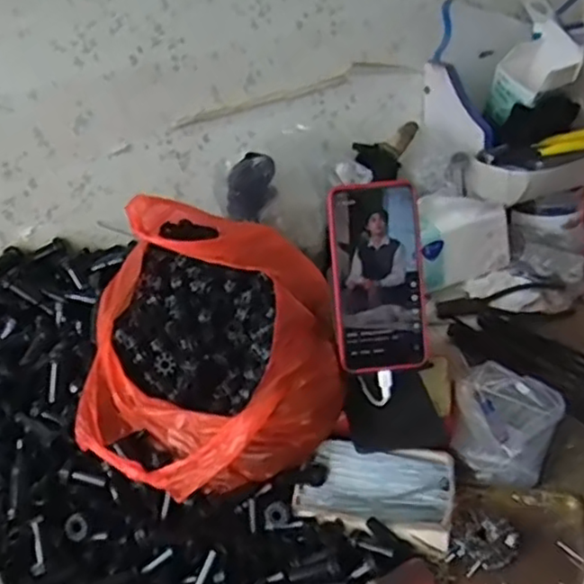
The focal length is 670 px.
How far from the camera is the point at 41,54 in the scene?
724 mm

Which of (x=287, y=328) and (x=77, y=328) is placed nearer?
(x=287, y=328)

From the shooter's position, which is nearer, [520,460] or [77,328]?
[520,460]

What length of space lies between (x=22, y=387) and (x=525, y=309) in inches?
22.73

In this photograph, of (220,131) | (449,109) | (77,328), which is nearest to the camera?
(77,328)

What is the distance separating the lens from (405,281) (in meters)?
0.59

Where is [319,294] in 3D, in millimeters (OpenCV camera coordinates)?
(26, 2, 641)

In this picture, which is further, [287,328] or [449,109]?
[449,109]

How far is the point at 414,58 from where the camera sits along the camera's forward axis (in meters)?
0.94

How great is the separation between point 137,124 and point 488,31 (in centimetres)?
53.0

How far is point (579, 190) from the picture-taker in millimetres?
913

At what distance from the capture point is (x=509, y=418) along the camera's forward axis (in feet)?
2.14

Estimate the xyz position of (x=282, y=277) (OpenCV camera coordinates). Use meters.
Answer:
(-0.009, -0.014, 0.632)

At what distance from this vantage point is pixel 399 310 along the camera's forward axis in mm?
593

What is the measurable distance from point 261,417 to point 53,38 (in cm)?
48.5

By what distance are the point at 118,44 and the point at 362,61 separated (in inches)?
13.04

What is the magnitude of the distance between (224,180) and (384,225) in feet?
0.94

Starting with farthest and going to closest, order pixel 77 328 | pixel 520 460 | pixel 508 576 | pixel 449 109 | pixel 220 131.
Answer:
1. pixel 449 109
2. pixel 220 131
3. pixel 77 328
4. pixel 520 460
5. pixel 508 576

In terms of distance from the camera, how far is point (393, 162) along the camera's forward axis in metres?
0.93

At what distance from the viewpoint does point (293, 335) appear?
58.4 centimetres

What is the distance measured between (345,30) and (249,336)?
1.540 ft

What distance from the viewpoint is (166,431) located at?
54.6cm

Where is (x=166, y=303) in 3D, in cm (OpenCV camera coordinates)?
(-11.6, 1.1, 62.2)
